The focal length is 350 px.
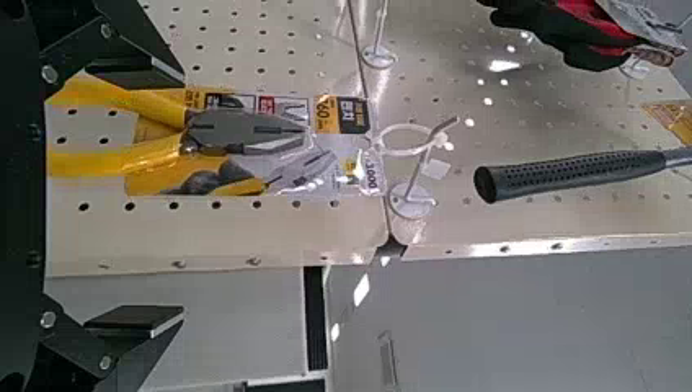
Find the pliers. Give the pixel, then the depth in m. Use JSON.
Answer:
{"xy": [180, 139], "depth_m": 0.177}

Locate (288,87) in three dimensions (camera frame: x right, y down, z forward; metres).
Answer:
(-0.055, -0.103, 0.327)

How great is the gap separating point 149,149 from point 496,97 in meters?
0.33

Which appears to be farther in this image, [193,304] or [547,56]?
[547,56]

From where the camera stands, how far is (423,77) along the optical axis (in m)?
0.36

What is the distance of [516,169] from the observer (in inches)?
8.49

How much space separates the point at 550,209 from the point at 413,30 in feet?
0.81

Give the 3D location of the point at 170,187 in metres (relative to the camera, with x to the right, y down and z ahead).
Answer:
(-0.088, -0.006, 0.175)

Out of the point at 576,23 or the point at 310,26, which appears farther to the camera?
the point at 310,26

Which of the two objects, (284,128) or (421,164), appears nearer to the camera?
(284,128)

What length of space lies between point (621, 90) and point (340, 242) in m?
0.39

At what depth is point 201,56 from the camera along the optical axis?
0.33 m

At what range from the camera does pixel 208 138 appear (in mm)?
179

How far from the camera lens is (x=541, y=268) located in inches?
34.11

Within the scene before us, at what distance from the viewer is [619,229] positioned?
0.992 ft

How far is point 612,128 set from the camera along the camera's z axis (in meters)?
0.37

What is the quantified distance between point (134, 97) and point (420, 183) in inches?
8.23

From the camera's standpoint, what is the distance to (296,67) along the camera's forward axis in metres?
0.34

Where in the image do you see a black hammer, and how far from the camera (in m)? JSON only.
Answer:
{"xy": [572, 172], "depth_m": 0.220}
